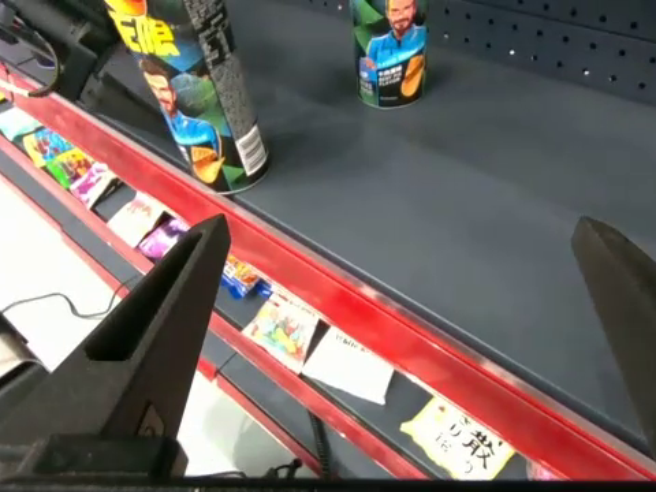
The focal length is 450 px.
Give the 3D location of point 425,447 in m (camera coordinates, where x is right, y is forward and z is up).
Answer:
(0.131, 0.592, -0.271)

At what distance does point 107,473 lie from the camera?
0.06m

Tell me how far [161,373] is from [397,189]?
27.8 centimetres

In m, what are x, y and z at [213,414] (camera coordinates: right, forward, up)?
(-0.302, 1.223, -0.451)

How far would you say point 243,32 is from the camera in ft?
1.86

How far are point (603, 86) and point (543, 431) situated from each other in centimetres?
32.4

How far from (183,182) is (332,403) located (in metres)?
0.42

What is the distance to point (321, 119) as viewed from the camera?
0.42 metres

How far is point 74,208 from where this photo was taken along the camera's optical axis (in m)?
1.05

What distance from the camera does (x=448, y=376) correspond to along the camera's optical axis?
26.3 cm

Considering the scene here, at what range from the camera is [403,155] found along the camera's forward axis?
0.37 metres

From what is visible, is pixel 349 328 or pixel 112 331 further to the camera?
pixel 349 328

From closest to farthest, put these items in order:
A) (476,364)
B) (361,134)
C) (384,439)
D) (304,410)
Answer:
(476,364)
(361,134)
(384,439)
(304,410)

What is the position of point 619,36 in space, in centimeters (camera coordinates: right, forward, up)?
(24.6, 36.0, 17.8)

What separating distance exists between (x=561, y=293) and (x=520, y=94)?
0.22 meters

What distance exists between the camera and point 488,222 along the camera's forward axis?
1.017 feet

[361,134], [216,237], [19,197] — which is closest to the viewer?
[216,237]

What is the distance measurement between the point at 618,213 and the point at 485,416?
0.17m

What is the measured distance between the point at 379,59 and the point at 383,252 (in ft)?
0.59

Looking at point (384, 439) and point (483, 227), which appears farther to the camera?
point (384, 439)

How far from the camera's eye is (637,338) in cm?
8.8

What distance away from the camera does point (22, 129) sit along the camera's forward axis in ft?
3.90

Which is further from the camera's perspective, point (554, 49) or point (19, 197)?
point (19, 197)
